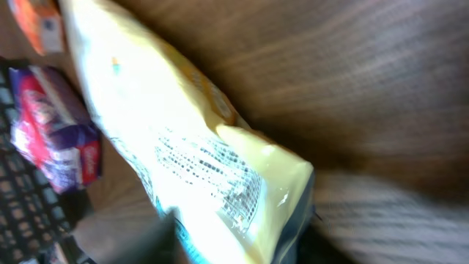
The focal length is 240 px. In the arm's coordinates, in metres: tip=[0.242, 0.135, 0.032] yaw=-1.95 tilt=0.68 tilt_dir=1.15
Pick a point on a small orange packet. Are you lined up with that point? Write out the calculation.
Small orange packet: pixel (37, 15)
Spot straight below the gripper: (231, 218)
Gap right in the picture ≈ -0.265 m
Gap up in the picture ≈ 0.082 m
Picture right, in the arm's axes = (cos(yaw), sin(yaw)) = (cos(-1.95), sin(-1.95)) = (-0.370, -0.929)
Picture up, in the arm's axes = (-sin(yaw), cos(yaw)) = (0.929, -0.370)
Move = gap right × picture right + gap up × picture up = -0.265 × (-0.370, -0.929) + 0.082 × (0.929, -0.370) = (0.174, 0.216) m
Goal = tip + move = (0.242, 0.135) + (0.174, 0.216) = (0.416, 0.351) m
Distance to move = √(0.174² + 0.216²) = 0.277 m
Lined up (within 0.02 m)? 0.277 ≥ 0.02, so no
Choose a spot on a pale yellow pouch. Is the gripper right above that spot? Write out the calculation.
Pale yellow pouch: pixel (215, 172)
Spot straight below the gripper: (231, 218)
Gap right in the picture ≈ -0.011 m
Gap up in the picture ≈ 0.016 m
Picture right, in the arm's axes = (cos(yaw), sin(yaw)) = (cos(-1.95), sin(-1.95)) = (-0.370, -0.929)
Picture up, in the arm's axes = (-sin(yaw), cos(yaw)) = (0.929, -0.370)
Move = gap right × picture right + gap up × picture up = -0.011 × (-0.370, -0.929) + 0.016 × (0.929, -0.370) = (0.019, 0.004) m
Goal = tip + move = (0.242, 0.135) + (0.019, 0.004) = (0.261, 0.139) m
Distance to move = √(0.019² + 0.004²) = 0.019 m
Lined up (within 0.02 m)? 0.019 < 0.02, so yes
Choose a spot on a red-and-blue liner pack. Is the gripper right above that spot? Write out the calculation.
Red-and-blue liner pack: pixel (54, 130)
Spot straight below the gripper: (231, 218)
Gap right in the picture ≈ -0.245 m
Gap up in the picture ≈ -0.030 m (measured in the arm's xy plane; from this camera angle, the point appears above the landing spot)
Picture right, in the arm's axes = (cos(yaw), sin(yaw)) = (cos(-1.95), sin(-1.95)) = (-0.370, -0.929)
Picture up, in the arm's axes = (-sin(yaw), cos(yaw)) = (0.929, -0.370)
Move = gap right × picture right + gap up × picture up = -0.245 × (-0.370, -0.929) + (-0.030) × (0.929, -0.370) = (0.063, 0.239) m
Goal = tip + move = (0.242, 0.135) + (0.063, 0.239) = (0.305, 0.374) m
Distance to move = √(0.063² + 0.239²) = 0.247 m
Lined up (within 0.02 m)? 0.247 ≥ 0.02, so no
